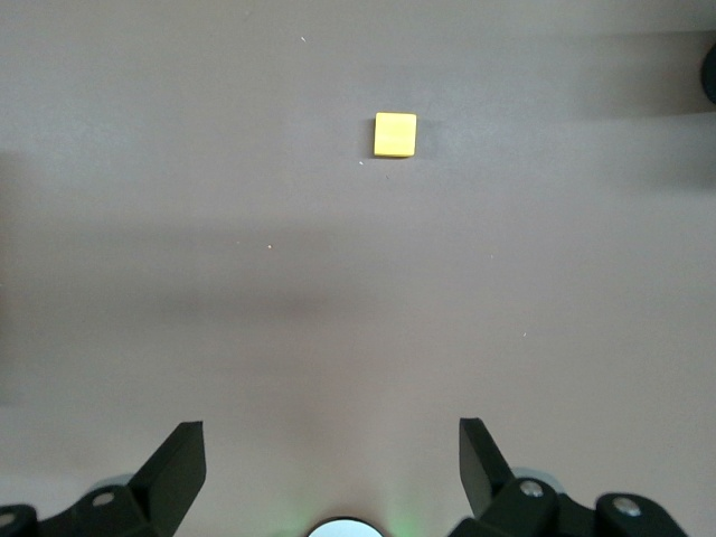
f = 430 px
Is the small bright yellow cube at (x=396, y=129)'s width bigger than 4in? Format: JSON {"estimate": false}
